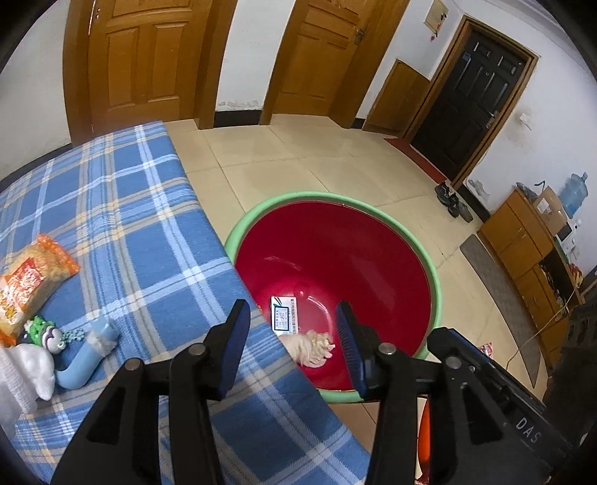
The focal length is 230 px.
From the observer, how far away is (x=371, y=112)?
1.930 m

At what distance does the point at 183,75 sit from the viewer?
3.455ft

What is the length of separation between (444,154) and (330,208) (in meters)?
2.666

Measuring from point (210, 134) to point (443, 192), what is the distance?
6.130 feet

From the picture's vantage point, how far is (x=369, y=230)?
1.001 ft

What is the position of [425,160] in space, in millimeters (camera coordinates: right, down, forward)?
(1494, -999, 2218)

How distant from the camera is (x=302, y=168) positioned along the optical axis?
1.292 meters

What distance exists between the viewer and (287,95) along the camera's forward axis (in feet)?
5.297

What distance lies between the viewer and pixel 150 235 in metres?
0.160

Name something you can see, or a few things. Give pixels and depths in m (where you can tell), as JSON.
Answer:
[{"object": "cream crumpled scrap", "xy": [313, 347], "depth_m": 0.372}, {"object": "blue plaid tablecloth", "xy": [149, 231], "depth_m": 0.161}, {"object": "orange snack bag", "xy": [30, 284]}, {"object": "green toy", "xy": [37, 328]}, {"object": "printed white card", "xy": [282, 313], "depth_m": 0.416}]

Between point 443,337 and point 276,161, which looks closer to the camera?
point 443,337

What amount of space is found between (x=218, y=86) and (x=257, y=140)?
45.7cm

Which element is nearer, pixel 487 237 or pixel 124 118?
pixel 124 118

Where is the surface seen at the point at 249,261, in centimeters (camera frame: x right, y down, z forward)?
(-5.9, 1.8, 29.2)

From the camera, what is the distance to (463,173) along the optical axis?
190.3cm

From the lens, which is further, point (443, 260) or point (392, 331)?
point (443, 260)

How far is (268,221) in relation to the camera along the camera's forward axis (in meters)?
0.260

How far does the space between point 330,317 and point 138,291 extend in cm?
37.6
